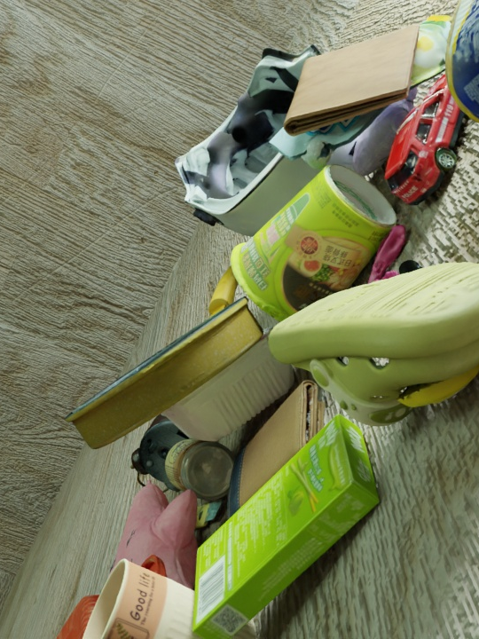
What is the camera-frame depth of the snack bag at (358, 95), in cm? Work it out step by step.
Edge pixels: (278, 152), (449, 16)
Actual size across the view ~ 20.0 cm
Size in pixels = sqrt((449 - 278)**2 + (152 - 16)**2) = 218 px
Focal length ~ 810 px
Distance = focal length * actual size / size in pixels = 810 * 20.0 / 218 = 74.3 cm
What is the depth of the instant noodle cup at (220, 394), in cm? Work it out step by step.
Edge pixels: (183, 433), (278, 360)
Actual size across the view ~ 11.9 cm
Size in pixels = sqrt((278 - 183)**2 + (433 - 360)**2) = 120 px
Distance = focal length * actual size / size in pixels = 810 * 11.9 / 120 = 80.3 cm
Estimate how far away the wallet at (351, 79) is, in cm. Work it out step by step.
Edge pixels: (284, 129), (418, 25)
Actual size across the view ~ 15.0 cm
Size in pixels = sqrt((418 - 284)**2 + (129 - 25)**2) = 170 px
Distance = focal length * actual size / size in pixels = 810 * 15.0 / 170 = 71.5 cm
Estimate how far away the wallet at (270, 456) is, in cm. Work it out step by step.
Edge pixels: (227, 496), (323, 400)
Actual size across the view ~ 11.1 cm
Size in pixels = sqrt((323 - 227)**2 + (496 - 400)**2) = 136 px
Distance = focal length * actual size / size in pixels = 810 * 11.1 / 136 = 66.1 cm
